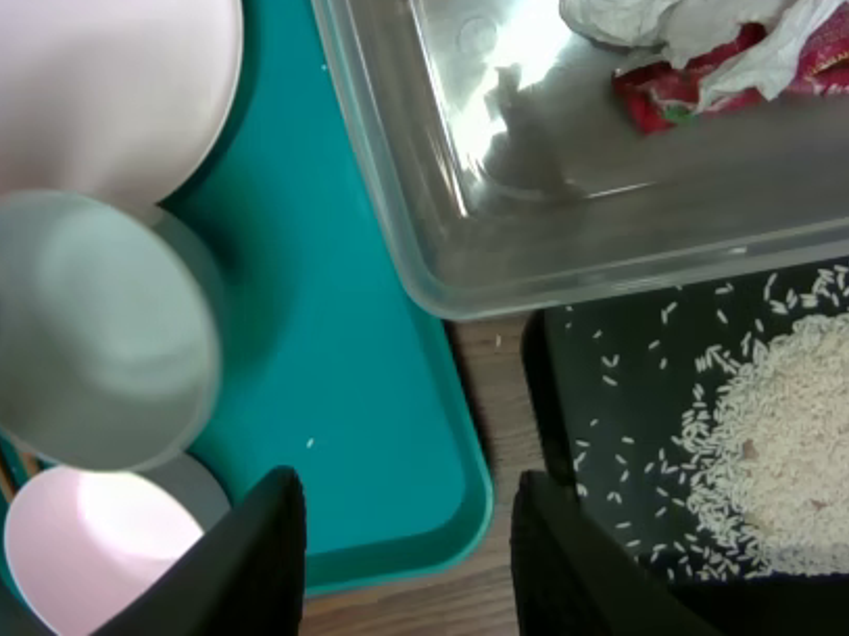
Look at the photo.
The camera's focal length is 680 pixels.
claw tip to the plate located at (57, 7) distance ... 0.32 meters
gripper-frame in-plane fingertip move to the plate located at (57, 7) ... left: 0.17 meters, up: 0.05 meters
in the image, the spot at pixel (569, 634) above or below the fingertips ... below
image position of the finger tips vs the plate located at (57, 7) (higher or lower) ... lower
